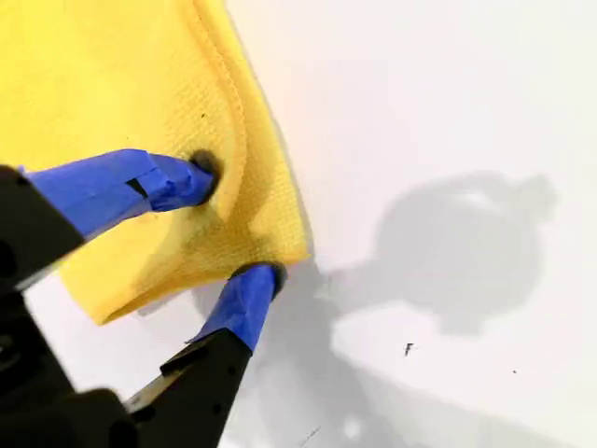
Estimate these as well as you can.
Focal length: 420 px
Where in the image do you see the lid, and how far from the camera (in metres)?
I can't see the lid here.
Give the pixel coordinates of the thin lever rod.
No thin lever rod in view, so I can't say.
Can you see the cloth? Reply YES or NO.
YES
